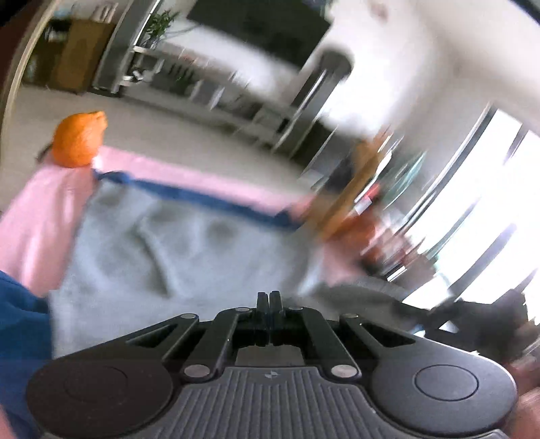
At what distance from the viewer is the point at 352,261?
578 millimetres

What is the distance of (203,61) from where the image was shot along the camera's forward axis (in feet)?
5.44

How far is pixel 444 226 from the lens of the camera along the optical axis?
239.7cm

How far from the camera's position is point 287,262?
17.27 inches

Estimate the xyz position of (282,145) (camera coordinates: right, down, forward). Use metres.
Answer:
(0.097, -0.909, 2.326)

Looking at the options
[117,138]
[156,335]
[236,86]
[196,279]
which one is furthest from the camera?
[236,86]

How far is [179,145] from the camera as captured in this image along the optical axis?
149.4 cm

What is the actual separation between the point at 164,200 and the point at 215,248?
0.12 m

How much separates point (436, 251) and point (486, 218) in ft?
2.48

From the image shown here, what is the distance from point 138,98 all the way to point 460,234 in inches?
138.63

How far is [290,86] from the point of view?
2072mm

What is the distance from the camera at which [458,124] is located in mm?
2245

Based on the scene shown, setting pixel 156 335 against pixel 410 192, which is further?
pixel 410 192

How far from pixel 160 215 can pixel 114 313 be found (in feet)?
0.58

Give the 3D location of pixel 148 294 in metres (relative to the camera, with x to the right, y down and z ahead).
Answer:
(-0.136, 0.061, 0.247)

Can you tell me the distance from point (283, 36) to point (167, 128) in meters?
1.31

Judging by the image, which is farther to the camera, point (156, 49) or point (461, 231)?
point (461, 231)

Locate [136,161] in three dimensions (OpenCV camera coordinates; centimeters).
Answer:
(-26.6, -15.0, 42.2)

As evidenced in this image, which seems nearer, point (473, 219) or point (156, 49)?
point (156, 49)

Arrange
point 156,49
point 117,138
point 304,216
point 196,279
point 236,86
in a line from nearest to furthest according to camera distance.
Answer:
point 196,279, point 304,216, point 117,138, point 156,49, point 236,86

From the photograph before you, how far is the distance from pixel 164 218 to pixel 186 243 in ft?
0.17

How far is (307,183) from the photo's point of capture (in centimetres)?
227.5

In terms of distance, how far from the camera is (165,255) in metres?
0.30
